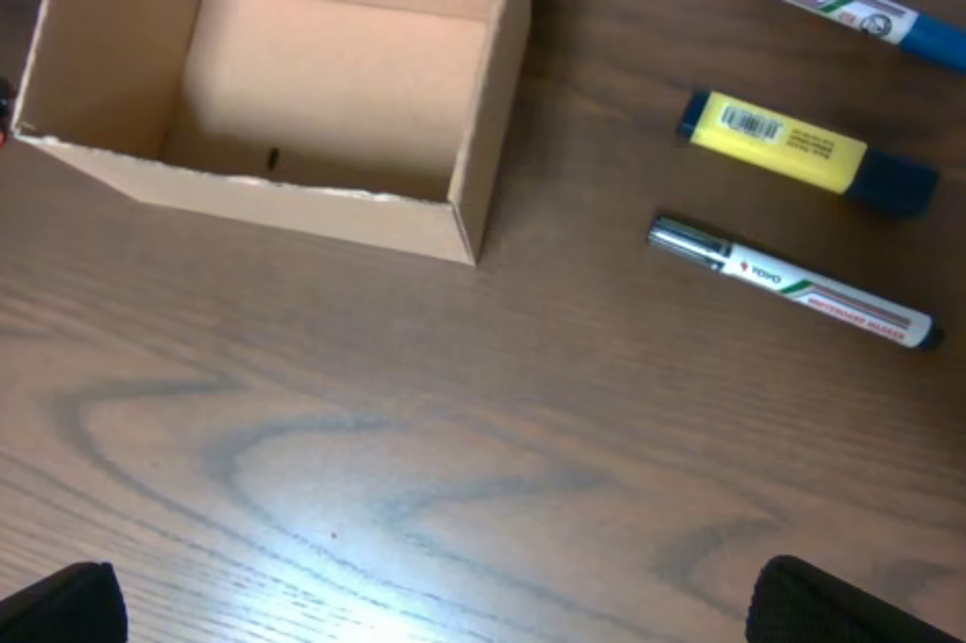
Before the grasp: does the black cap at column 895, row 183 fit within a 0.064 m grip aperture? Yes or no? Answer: yes
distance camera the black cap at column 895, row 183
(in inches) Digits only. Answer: 11.9
